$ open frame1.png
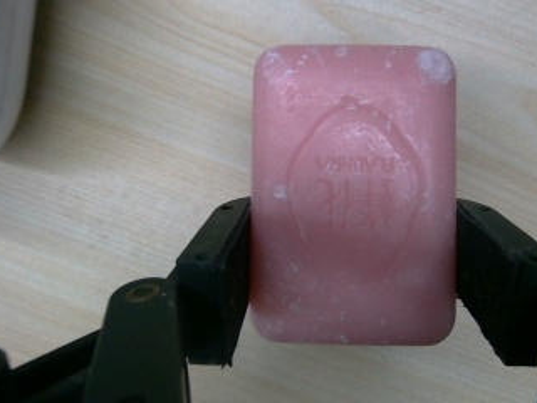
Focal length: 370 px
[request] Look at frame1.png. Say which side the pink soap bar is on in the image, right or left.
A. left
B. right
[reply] B. right
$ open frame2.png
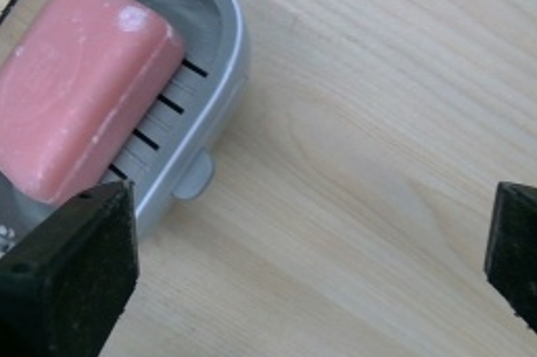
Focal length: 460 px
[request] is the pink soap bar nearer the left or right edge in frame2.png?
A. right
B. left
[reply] B. left
